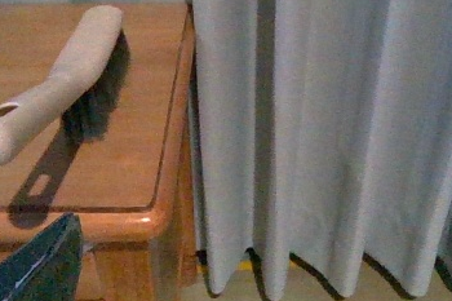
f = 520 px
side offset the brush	Left 4.9 inches.
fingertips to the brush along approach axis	9.8 inches.
